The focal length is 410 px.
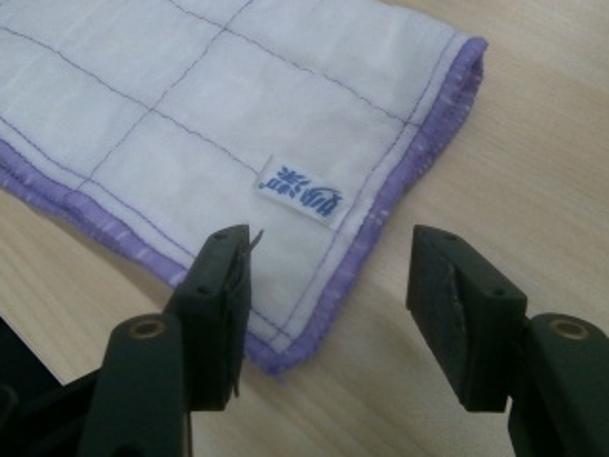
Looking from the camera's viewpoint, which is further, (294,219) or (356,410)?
(294,219)

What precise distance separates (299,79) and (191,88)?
4.2cm

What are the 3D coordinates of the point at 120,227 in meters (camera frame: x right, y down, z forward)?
(-0.062, 0.000, 0.137)

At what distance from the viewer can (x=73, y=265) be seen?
0.134m

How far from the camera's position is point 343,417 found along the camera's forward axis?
113mm

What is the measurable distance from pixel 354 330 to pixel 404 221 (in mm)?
39

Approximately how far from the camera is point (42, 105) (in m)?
0.158

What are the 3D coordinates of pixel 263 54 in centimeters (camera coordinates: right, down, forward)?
(-1.6, -7.0, 16.5)

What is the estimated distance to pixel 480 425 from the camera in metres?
0.111

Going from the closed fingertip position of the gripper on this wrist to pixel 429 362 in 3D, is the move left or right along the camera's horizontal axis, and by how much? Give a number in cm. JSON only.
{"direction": "right", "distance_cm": 3.0}

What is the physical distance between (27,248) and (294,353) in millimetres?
98

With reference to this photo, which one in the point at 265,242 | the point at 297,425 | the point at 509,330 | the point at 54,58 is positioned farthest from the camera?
the point at 54,58

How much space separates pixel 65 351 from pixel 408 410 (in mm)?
103

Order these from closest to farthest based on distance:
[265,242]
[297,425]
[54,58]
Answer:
[297,425] → [265,242] → [54,58]

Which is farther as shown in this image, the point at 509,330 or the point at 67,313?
the point at 67,313

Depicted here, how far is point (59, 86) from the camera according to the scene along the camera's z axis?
16.2cm

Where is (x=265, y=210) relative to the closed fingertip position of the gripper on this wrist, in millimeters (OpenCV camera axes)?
(-19, -15, 26)

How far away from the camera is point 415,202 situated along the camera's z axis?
0.137m

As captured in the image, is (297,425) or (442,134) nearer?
(297,425)

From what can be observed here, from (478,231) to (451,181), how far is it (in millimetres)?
19

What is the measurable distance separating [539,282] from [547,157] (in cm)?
4.5

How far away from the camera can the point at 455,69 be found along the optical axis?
154 mm

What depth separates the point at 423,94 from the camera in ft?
0.504

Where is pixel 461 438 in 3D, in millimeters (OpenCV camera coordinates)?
(42, 56, 110)

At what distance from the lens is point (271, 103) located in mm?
155

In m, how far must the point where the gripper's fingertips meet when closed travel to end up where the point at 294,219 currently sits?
0.028

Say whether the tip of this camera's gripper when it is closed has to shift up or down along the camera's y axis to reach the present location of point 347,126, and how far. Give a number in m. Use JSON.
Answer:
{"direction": "up", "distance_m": 0.045}
